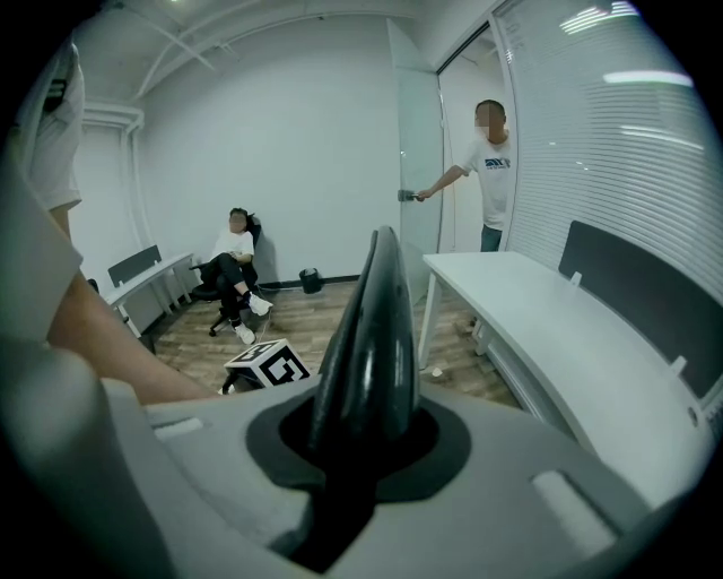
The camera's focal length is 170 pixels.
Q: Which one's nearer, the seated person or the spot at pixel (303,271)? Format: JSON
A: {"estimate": "seated person"}
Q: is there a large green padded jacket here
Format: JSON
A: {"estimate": false}
